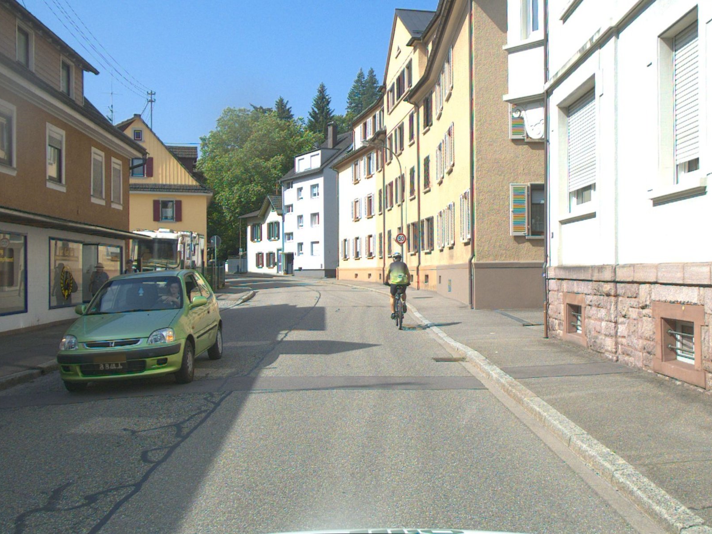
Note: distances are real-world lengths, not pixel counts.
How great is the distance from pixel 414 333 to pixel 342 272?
44.4 m

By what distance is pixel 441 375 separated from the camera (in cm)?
1000

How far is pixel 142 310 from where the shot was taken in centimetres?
999

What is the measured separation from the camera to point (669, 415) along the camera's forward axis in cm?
649

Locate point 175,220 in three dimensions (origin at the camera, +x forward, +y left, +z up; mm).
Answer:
(46852, 11742, 2881)

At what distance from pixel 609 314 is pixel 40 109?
548 inches

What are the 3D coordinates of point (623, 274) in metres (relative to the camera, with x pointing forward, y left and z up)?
(9.54, -3.58, -0.09)

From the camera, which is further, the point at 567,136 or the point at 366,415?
the point at 567,136

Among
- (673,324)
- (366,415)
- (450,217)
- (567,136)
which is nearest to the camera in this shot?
(366,415)

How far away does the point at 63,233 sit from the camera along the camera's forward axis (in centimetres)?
1880

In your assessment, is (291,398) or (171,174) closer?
(291,398)

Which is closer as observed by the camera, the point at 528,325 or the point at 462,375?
the point at 462,375

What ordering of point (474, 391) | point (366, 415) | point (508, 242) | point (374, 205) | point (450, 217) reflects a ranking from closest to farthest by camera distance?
point (366, 415) → point (474, 391) → point (508, 242) → point (450, 217) → point (374, 205)

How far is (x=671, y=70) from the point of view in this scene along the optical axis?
8.42 m

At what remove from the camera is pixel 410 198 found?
39201 millimetres

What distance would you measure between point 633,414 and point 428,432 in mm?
1910

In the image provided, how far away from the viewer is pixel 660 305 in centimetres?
847

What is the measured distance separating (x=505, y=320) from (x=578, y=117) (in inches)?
282

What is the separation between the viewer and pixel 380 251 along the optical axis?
49.7 m

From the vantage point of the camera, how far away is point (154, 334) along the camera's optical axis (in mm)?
9342

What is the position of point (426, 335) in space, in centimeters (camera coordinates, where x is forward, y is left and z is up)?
(1560, -153, -142)

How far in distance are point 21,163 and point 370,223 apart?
3746 cm

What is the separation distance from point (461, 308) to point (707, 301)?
50.1 ft
